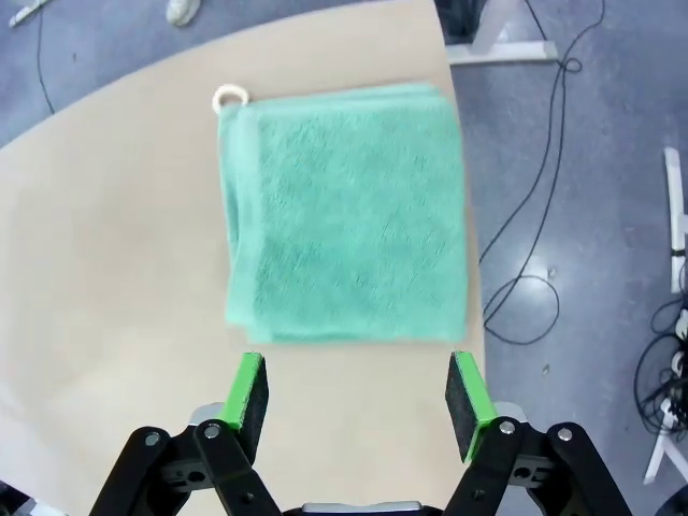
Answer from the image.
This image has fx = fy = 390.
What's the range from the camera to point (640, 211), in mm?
Roughly 999 mm.
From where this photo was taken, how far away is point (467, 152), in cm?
Roughly 107.4 cm.
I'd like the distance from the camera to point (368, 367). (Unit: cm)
Roughly 30.6 cm.
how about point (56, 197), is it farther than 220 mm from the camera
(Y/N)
Y.
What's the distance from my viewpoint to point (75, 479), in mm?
Roughly 424 mm.
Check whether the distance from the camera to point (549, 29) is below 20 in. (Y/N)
N.
